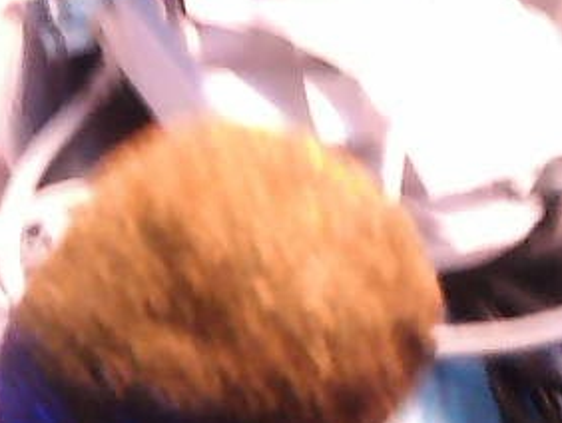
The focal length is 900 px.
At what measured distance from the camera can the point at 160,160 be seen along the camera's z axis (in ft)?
0.38

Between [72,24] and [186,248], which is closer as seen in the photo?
[186,248]

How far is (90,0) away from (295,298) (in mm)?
145

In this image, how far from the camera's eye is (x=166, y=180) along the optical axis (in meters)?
0.11

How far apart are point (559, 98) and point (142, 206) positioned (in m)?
0.12

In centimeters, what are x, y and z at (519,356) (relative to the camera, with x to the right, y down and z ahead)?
(4.0, 2.4, 16.2)

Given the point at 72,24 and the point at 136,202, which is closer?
the point at 136,202

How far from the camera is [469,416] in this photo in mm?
162

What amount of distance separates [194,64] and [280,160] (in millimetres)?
100

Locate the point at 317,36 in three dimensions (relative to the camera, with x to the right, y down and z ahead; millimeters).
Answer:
(8, -39, 203)

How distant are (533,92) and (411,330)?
101 millimetres

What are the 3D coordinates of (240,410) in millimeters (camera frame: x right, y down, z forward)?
(-5, 23, 107)

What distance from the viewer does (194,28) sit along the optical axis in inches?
8.17

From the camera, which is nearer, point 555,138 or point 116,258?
point 116,258

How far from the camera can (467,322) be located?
17.5 centimetres

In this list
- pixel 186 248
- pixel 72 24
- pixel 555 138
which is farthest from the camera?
pixel 72 24

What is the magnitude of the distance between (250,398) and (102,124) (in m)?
0.15

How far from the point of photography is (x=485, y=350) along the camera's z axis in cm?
15.8

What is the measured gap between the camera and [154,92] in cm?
22.2

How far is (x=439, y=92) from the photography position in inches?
7.76

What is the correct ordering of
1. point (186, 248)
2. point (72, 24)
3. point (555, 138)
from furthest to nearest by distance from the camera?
point (72, 24) > point (555, 138) > point (186, 248)

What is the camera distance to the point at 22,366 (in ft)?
0.39

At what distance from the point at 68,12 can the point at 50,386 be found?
0.14 metres
